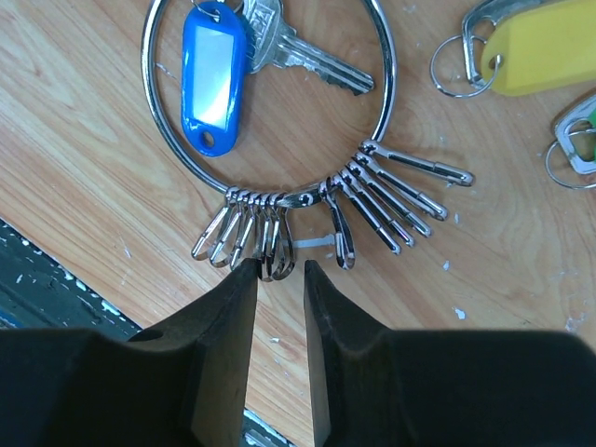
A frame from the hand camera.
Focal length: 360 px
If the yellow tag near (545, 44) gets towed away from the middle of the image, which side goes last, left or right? left
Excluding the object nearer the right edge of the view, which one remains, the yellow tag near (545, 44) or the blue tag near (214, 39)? the blue tag
